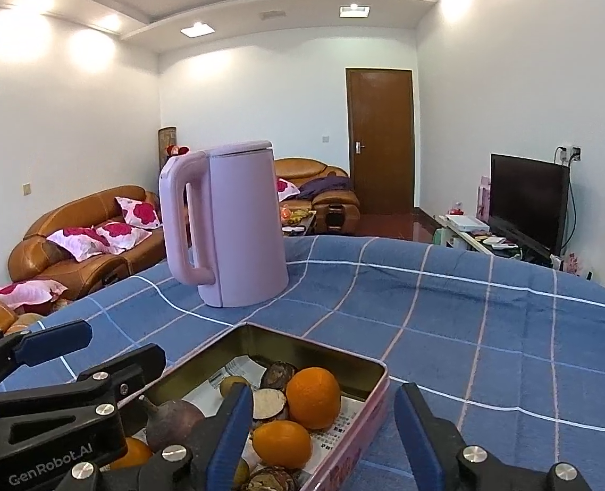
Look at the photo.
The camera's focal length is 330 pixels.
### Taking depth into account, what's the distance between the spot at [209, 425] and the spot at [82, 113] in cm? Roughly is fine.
363cm

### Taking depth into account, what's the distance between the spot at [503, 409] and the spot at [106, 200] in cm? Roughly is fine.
326cm

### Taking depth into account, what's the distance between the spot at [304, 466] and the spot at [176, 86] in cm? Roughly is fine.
488cm

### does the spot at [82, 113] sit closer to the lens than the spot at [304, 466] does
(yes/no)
no

